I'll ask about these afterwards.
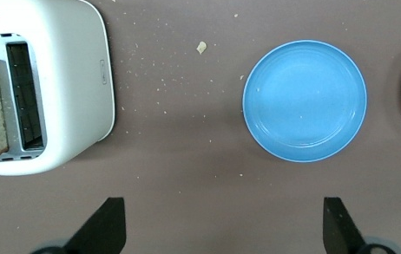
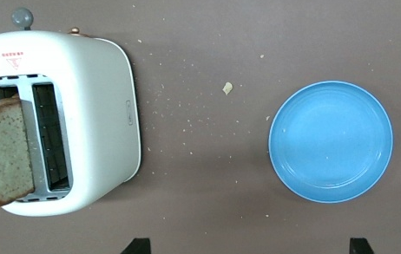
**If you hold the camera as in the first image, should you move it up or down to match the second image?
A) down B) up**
B

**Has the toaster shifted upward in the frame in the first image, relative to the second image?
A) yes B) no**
A

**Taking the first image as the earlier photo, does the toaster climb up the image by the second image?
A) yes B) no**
B

